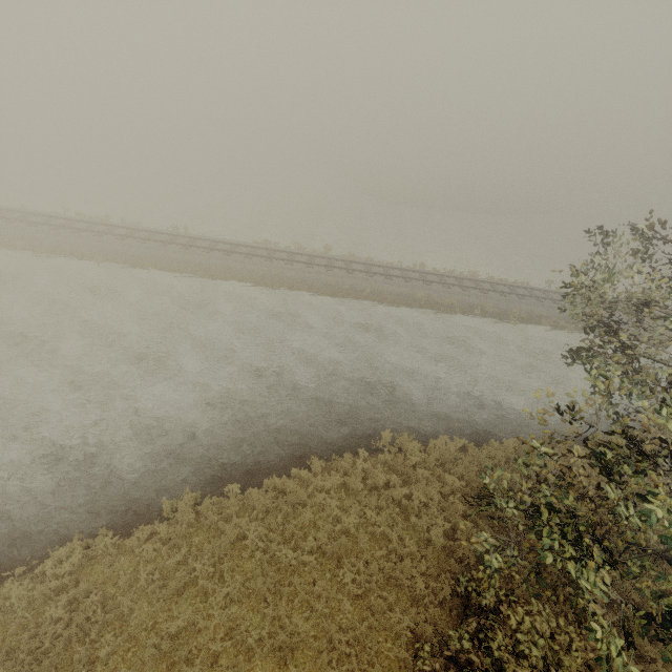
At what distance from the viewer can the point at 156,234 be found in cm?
2406

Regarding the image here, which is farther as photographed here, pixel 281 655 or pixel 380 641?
pixel 380 641

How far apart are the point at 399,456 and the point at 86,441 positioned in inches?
406

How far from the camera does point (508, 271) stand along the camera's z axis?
32.3m

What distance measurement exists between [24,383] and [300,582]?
12.4 meters

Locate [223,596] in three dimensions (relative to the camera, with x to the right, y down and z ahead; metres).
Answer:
(-2.64, 6.10, 7.85)

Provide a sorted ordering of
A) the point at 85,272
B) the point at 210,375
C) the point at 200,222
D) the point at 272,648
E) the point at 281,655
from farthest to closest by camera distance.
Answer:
the point at 200,222, the point at 85,272, the point at 210,375, the point at 272,648, the point at 281,655

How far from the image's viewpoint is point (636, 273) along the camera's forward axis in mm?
8031

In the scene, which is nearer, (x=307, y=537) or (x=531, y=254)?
(x=307, y=537)

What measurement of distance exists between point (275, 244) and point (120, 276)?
11.3m

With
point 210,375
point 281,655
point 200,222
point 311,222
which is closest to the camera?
point 281,655

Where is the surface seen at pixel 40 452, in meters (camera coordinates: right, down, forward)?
(-9.20, 3.61, 10.45)

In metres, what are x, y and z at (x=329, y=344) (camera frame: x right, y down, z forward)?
(-0.36, 0.46, 17.48)

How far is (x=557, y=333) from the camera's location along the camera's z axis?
74.8 ft

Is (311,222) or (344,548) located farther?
(311,222)

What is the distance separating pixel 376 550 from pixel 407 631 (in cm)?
198

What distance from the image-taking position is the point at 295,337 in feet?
57.8

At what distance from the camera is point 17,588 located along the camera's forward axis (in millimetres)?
7562

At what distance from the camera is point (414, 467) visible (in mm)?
11828

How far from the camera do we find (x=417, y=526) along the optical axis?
10.1 meters
